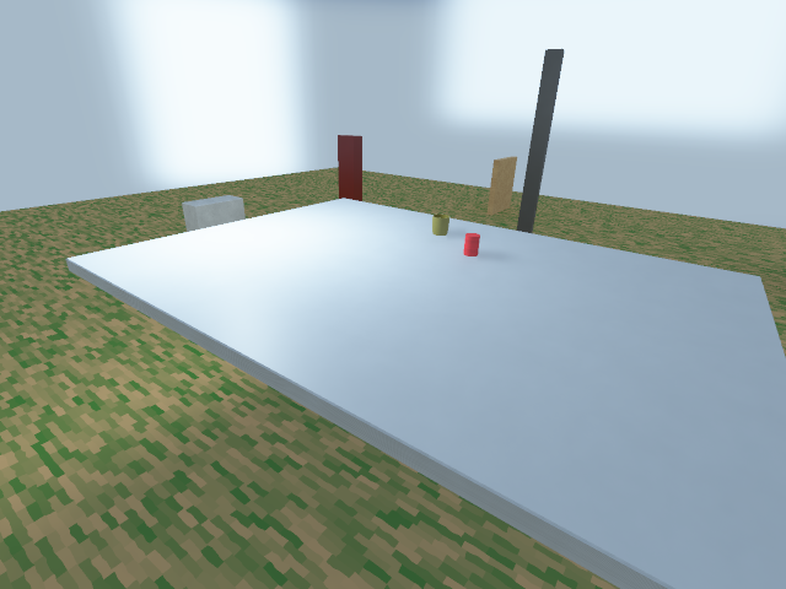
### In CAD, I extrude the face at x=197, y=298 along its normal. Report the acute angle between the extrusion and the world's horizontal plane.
90 degrees

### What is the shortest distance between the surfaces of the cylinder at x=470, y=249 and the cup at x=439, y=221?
136 mm

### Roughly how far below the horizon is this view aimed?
25 degrees

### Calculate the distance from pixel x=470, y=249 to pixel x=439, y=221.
174 mm

